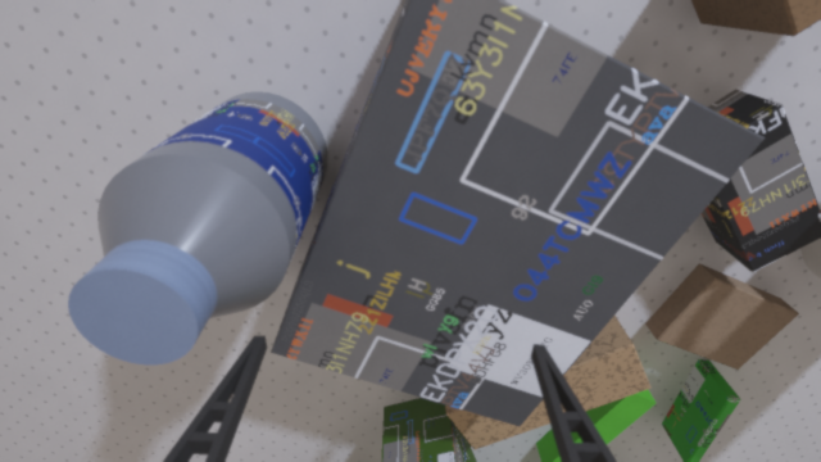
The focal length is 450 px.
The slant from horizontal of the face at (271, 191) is 89°.
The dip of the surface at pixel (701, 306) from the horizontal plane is 1°.
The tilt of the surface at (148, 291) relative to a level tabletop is 0°.
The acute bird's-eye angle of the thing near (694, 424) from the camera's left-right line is 84°.
